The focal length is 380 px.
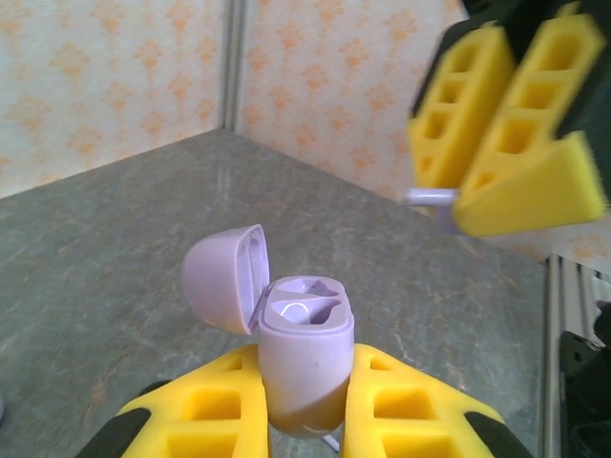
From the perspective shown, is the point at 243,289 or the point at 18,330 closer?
the point at 243,289

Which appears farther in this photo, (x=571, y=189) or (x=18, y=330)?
(x=18, y=330)

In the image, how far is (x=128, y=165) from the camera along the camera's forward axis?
0.647 m

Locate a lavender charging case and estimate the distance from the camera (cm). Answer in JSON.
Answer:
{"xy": [305, 334], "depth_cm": 7.0}

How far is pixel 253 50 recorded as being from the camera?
79.5 cm

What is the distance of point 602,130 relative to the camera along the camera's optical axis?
9.4 centimetres

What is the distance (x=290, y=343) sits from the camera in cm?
7.0

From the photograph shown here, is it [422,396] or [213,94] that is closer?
[422,396]

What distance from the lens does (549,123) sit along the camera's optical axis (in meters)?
0.098

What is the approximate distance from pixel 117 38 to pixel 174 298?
1.459ft

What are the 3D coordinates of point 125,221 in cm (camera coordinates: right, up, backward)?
(-24.5, 1.1, -52.3)

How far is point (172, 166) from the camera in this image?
67.1cm

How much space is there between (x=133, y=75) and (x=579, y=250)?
825 mm

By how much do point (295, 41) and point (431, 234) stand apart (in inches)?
18.00

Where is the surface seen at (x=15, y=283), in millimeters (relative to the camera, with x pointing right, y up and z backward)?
(-310, -59, -404)

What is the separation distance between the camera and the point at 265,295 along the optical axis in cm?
9.4

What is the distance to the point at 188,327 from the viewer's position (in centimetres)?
39.9

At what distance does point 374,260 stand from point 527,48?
0.441m
